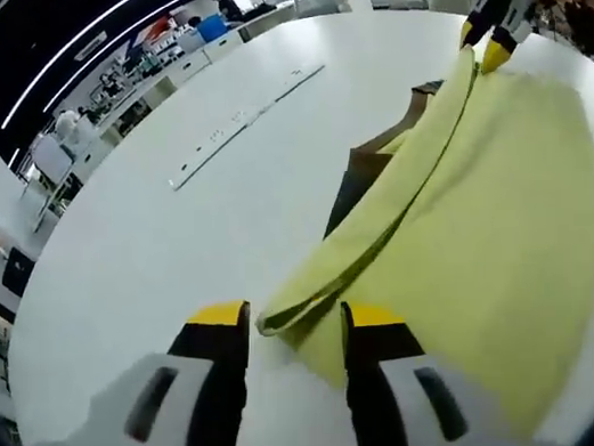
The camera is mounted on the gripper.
Query: I'd like the distance from the camera to the yellow garment at (487, 219). (Unit: centimeters) Number only.
Result: 11.5
Query: Can you see whether the brown template at (369, 162) or the white table at (179, 242) is farther from the camera?
Result: white table
Query: Does the camera see pixel (170, 168) from a shorter distance than pixel (357, 240)?
Result: nope
Query: Find the distance between pixel (185, 76) and the camera. (Unit: centimeters) Number only.
Result: 166.2
Query: what depth is pixel (316, 399) at
(Unit: centimeters) Number only.
Result: 10.7
Query: Along the viewing direction, how far away is pixel (145, 27)? (Unit: centimeters) Number only.
Result: 342.6
Query: Measure the brown template at (369, 162) to the yellow garment at (487, 219), straight line. (Unit: centimeters) Number only.
Result: 10.0
